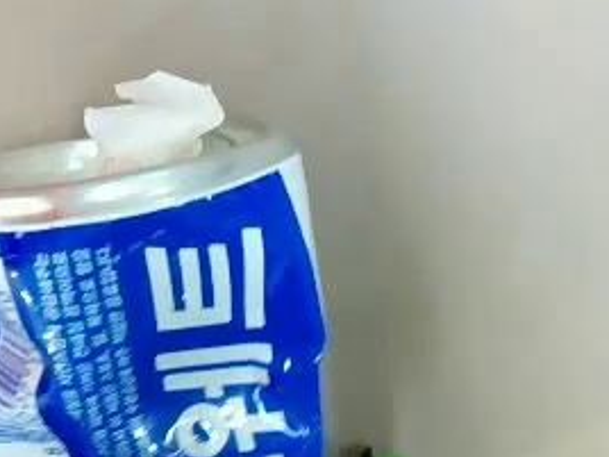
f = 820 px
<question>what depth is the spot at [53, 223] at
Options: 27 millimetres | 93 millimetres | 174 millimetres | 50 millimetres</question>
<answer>93 millimetres</answer>
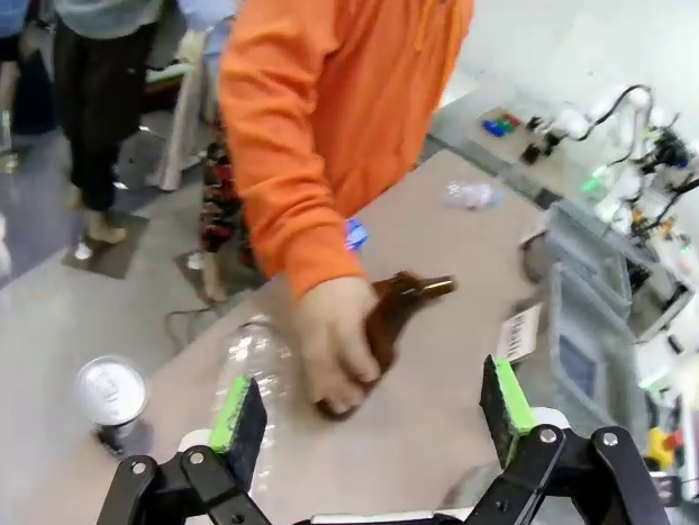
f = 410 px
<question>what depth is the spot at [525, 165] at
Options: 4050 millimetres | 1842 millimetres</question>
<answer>1842 millimetres</answer>
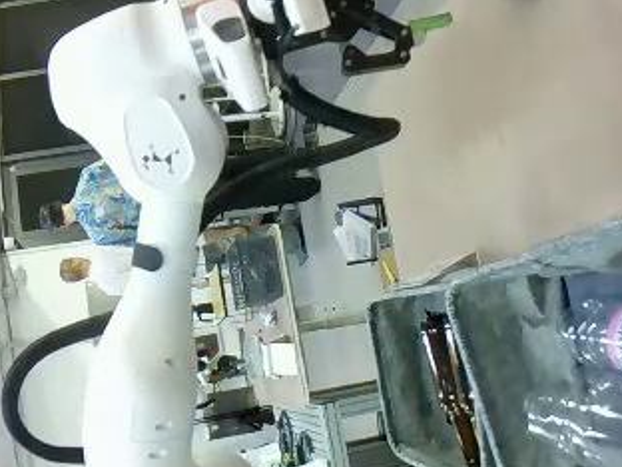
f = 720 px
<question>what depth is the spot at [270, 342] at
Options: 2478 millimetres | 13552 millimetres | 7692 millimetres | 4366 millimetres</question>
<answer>2478 millimetres</answer>
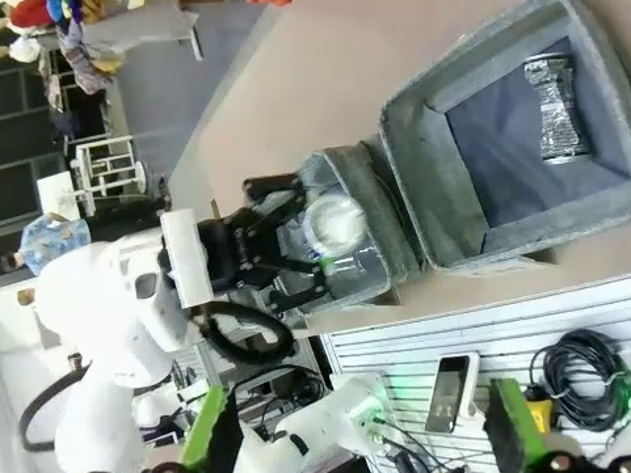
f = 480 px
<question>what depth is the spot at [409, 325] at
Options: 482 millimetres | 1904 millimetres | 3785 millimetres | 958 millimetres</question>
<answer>958 millimetres</answer>
